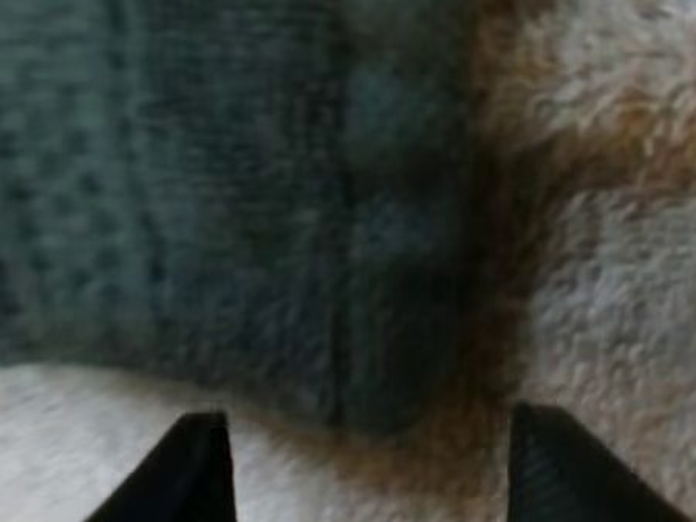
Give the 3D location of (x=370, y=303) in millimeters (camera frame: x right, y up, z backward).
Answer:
(3, -6, -123)

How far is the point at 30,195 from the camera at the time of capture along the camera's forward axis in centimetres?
13.4

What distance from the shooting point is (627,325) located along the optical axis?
0.397 feet

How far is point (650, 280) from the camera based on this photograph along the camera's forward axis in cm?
11.8

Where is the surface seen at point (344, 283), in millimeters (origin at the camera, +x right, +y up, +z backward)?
(0, -3, -123)

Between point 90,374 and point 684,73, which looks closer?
point 684,73

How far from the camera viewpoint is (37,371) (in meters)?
0.154

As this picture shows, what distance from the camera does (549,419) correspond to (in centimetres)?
11.3

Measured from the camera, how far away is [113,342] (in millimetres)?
136

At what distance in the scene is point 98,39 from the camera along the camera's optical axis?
0.408 ft

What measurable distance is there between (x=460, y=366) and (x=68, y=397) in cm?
6.6

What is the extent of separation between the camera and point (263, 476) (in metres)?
0.148

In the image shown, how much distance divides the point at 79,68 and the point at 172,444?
0.184 ft

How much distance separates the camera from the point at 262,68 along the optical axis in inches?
4.66

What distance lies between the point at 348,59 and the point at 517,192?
1.06 inches

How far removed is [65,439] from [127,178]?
0.175ft

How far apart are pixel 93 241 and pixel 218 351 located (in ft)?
0.077

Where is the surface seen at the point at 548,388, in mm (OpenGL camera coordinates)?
(27, -17, -128)
